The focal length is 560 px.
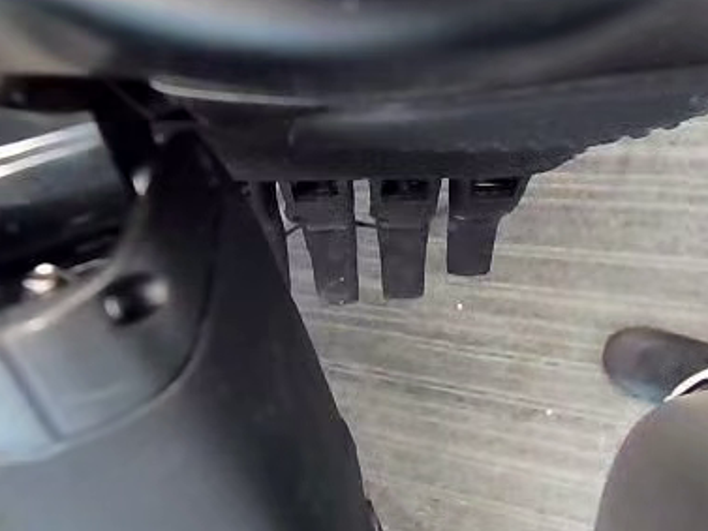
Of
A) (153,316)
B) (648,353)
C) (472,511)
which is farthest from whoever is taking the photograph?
(472,511)

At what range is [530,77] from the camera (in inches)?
2.33

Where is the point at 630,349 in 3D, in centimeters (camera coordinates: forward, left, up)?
(51.7, -25.6, -7.8)

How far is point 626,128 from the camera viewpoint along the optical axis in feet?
0.23

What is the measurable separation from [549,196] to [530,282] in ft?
0.29

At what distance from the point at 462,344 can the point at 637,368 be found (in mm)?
169

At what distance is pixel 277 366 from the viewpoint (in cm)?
6.7

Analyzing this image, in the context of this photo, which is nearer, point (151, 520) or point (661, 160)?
point (151, 520)

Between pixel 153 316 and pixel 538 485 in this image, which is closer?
pixel 153 316

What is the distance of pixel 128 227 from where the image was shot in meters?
0.06

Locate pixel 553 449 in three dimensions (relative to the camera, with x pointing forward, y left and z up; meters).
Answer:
(0.562, -0.197, -0.181)

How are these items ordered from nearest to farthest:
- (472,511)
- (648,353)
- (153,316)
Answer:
(153,316)
(648,353)
(472,511)

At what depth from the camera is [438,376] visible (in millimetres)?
611

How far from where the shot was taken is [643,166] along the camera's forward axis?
1.722 feet

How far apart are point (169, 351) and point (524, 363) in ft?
1.84

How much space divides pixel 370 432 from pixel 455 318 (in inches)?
6.55

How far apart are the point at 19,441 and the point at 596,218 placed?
0.56 meters

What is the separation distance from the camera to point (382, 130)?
0.07 metres

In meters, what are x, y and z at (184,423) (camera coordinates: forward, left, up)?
(0.056, 0.016, -0.015)

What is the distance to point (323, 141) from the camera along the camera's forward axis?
0.245 feet

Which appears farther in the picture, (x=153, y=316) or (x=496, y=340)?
(x=496, y=340)

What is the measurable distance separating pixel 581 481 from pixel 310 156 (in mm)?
570

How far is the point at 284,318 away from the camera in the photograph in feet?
0.23
